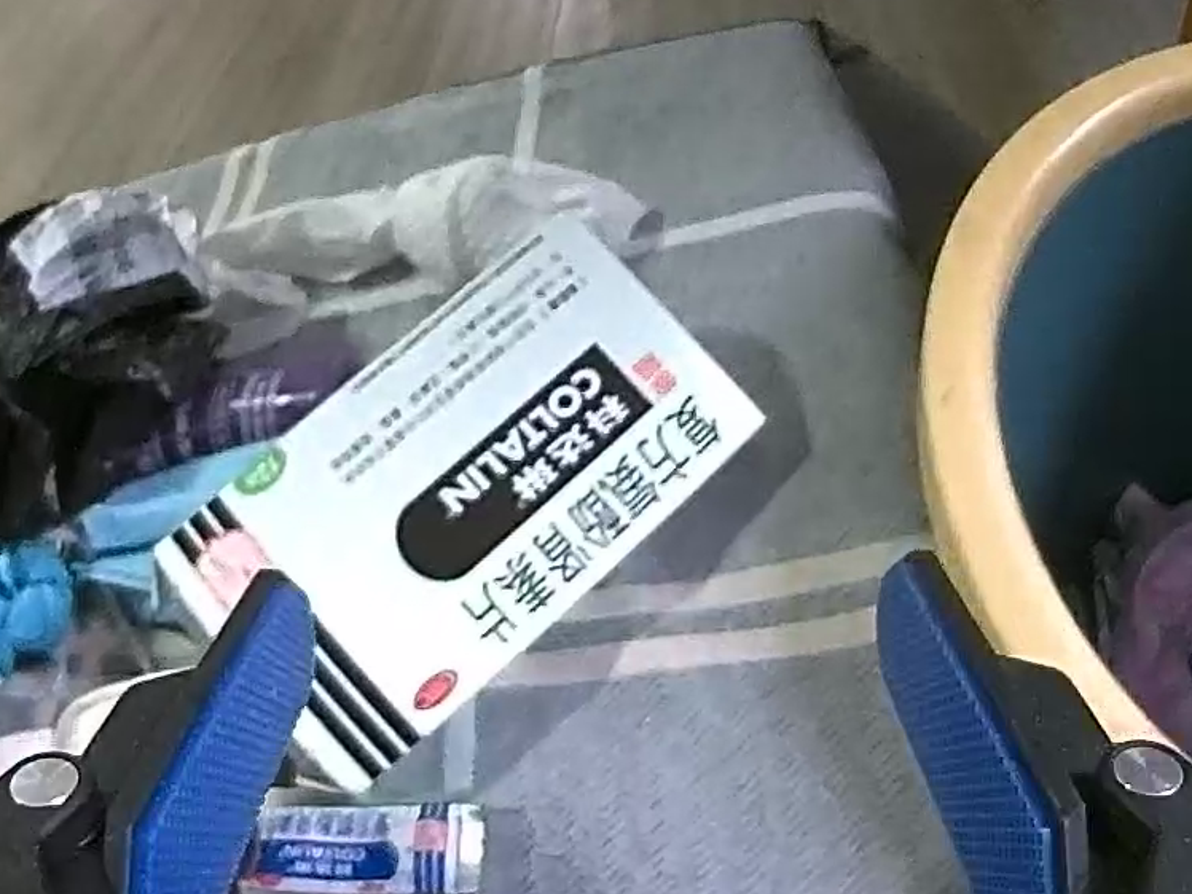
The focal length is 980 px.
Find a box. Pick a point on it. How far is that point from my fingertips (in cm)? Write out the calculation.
Where the fingertips would meet: pixel (609, 600), depth ≈ 12.9 cm
Box: pixel (442, 512), depth ≈ 20.5 cm
Forward = object depth − fingertip depth = 20.5 − 12.9 = 7.6 cm
Right of the fingertips ≈ -3.5 cm
Down from the fingertips ≈ 0.2 cm
Distance = √(forward² + right² + down²) = √(7.6² + (-3.5)² + 0.2²) = 8.4 cm
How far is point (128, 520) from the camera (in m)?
0.236
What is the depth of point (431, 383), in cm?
21.4
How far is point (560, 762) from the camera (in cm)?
19.3
